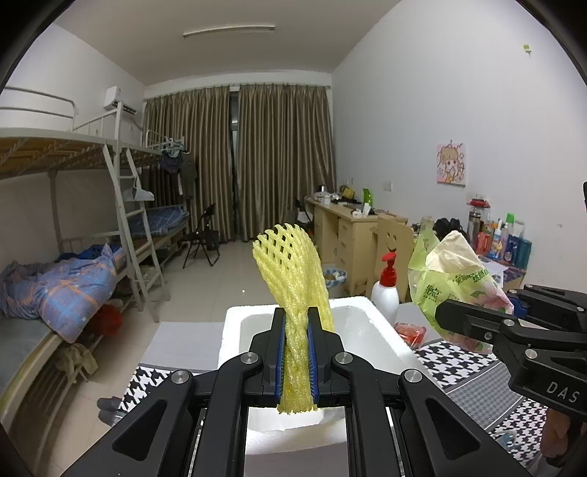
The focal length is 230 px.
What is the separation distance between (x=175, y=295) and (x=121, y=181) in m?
1.049

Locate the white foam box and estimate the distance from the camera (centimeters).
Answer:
(382, 330), 18.0 centimeters

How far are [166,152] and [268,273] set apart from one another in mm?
2506

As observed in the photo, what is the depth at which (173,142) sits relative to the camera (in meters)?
2.069

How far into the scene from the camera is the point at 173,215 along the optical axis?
8.339 feet

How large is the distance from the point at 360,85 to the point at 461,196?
1812mm

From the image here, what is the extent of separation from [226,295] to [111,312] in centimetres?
94.9

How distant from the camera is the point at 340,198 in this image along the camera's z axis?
2.436 m

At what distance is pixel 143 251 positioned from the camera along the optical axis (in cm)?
151.6

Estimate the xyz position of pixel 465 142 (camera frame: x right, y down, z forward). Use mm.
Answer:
(968, -640, 890)

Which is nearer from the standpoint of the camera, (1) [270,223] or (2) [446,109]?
(2) [446,109]

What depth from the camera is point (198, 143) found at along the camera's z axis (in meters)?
2.634

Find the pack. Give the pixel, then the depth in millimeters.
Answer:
[455, 283], 94 millimeters

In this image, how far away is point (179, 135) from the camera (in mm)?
2525

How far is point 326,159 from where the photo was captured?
9.808 ft

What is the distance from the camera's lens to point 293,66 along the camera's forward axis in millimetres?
2392

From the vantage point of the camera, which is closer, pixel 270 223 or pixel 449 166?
pixel 449 166

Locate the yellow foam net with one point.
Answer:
(290, 272)

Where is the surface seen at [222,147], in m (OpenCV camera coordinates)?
(-0.993, -1.482, 2.733)
